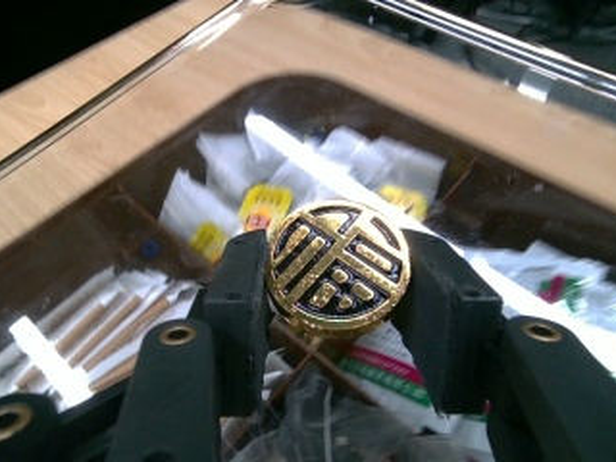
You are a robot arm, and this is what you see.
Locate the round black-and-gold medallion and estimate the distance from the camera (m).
x=337, y=266, 0.091 m

